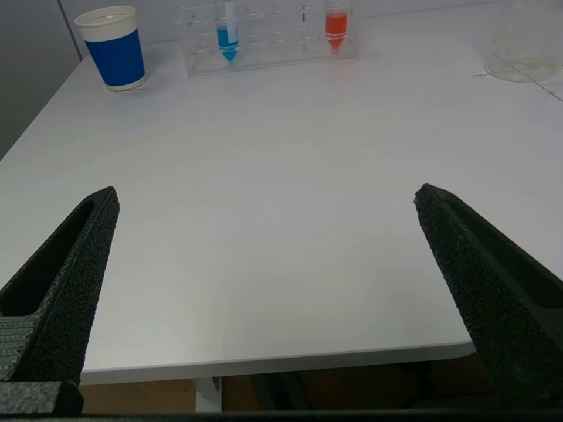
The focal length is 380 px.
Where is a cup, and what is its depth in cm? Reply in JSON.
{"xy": [108, 28], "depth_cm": 46.8}
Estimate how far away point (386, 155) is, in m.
0.348
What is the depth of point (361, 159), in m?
0.349
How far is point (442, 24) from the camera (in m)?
0.579
